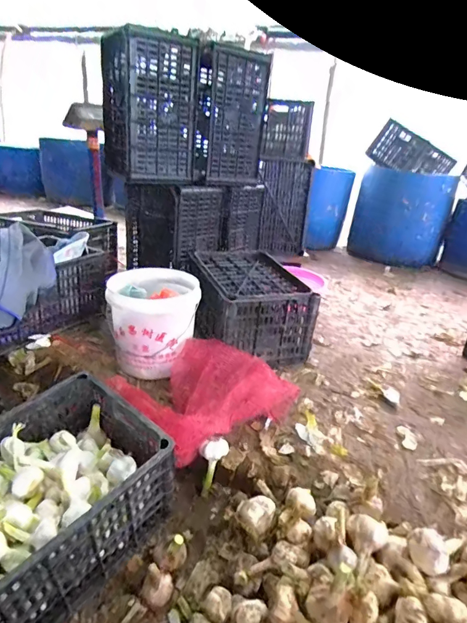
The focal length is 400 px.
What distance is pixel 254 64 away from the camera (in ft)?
4.408

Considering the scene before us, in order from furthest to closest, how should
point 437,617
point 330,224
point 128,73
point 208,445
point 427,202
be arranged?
1. point 330,224
2. point 427,202
3. point 128,73
4. point 208,445
5. point 437,617

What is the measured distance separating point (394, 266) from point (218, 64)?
58.88 inches

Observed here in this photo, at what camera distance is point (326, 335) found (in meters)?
1.403

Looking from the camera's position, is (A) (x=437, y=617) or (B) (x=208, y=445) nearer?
(A) (x=437, y=617)

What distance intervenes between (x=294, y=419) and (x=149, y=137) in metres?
0.943

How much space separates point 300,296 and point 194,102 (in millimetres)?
720

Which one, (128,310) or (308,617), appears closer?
(308,617)

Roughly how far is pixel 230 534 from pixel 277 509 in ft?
0.359

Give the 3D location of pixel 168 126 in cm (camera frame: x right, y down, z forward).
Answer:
(-20.4, -58.4, 125.4)

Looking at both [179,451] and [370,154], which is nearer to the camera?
[179,451]

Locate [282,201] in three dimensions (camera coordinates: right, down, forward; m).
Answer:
(0.225, -0.502, 1.814)

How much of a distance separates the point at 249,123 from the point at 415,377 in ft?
3.405

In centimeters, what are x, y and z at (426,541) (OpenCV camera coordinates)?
(33.6, 40.1, 69.1)

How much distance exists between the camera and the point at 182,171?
1338mm

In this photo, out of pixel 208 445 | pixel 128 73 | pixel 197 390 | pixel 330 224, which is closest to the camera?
pixel 208 445

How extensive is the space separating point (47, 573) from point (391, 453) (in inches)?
28.70

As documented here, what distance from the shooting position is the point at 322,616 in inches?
23.51

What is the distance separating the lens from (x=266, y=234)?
1.855 m

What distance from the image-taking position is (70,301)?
1301 millimetres

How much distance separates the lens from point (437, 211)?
2.210 metres

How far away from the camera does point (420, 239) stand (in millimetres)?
2230

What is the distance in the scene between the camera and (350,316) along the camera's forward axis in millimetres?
1613
